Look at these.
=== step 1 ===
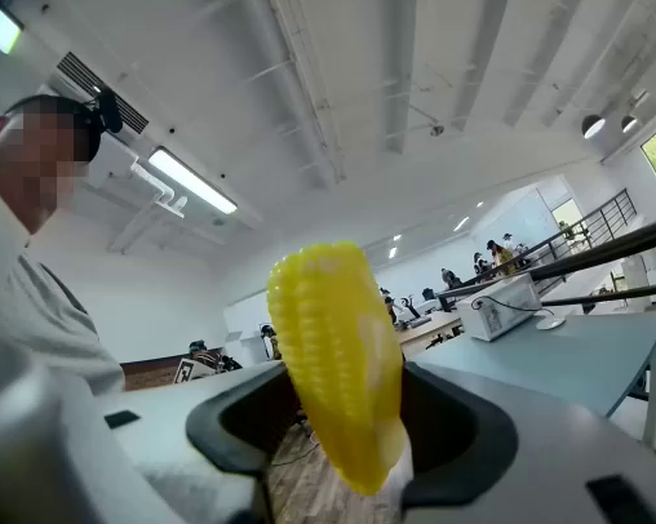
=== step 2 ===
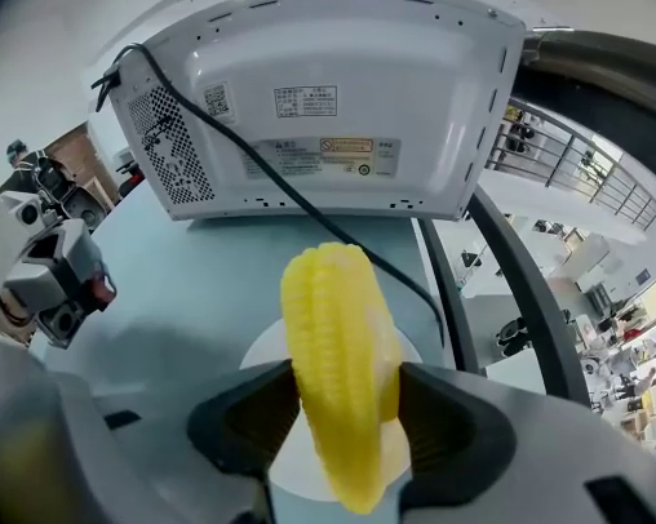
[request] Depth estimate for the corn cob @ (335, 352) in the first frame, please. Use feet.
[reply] 0.2 ft
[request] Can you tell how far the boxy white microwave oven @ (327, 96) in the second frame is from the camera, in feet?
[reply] 0.4 ft
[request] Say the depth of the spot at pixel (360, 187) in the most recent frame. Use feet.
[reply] 0.6 ft
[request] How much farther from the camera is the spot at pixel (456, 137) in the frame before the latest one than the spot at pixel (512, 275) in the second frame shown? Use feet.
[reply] 9.3 ft
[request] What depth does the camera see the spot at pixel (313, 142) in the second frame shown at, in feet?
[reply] 0.5 ft
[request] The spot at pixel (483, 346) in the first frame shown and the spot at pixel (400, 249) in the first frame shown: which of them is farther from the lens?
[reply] the spot at pixel (400, 249) in the first frame shown
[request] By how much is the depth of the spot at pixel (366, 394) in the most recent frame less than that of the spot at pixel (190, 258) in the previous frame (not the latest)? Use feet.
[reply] 9.6 ft
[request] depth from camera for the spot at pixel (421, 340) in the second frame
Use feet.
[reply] 0.5 ft
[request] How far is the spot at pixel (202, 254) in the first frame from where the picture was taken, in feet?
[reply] 10.8 ft
